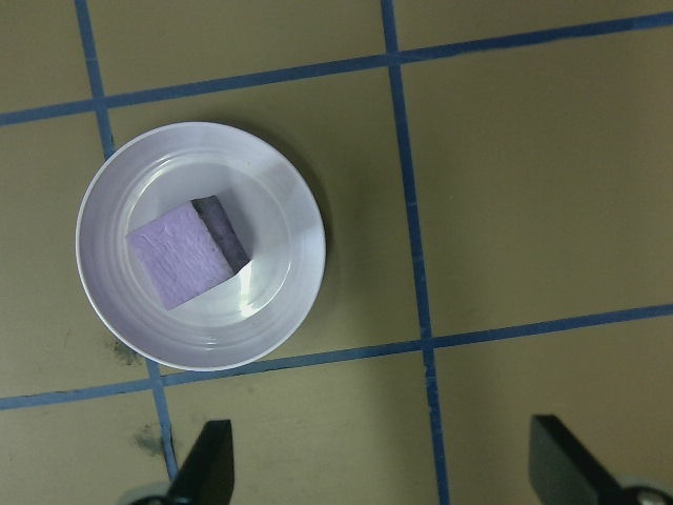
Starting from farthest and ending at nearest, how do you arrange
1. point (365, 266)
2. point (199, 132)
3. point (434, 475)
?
point (434, 475) > point (365, 266) > point (199, 132)

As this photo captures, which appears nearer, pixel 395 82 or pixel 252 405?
pixel 395 82

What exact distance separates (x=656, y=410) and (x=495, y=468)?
6.02 inches

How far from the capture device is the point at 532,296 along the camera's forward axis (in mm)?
419

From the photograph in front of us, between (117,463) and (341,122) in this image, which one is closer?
(341,122)

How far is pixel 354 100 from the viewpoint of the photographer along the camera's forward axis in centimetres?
39.6

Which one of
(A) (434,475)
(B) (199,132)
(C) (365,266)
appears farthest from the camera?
(A) (434,475)

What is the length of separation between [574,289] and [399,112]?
0.701 feet

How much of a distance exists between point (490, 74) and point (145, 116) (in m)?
0.283

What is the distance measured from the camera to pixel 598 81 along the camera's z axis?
393 mm

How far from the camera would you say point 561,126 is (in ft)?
1.307

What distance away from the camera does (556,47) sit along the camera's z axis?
390mm

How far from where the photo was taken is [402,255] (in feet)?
1.358

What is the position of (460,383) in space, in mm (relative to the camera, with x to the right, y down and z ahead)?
(104, 118, 430)

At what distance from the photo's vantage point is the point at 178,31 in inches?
15.33

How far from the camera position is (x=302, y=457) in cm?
44.0

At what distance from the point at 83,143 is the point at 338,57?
0.221 meters

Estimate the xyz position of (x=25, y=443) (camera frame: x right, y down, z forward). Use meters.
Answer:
(-0.287, 0.176, 0.438)

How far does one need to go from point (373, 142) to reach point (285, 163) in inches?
2.98

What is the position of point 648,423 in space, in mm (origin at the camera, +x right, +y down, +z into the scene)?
(276, 157, 436)

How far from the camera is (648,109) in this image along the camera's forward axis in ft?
1.300

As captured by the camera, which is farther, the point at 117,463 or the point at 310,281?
the point at 117,463
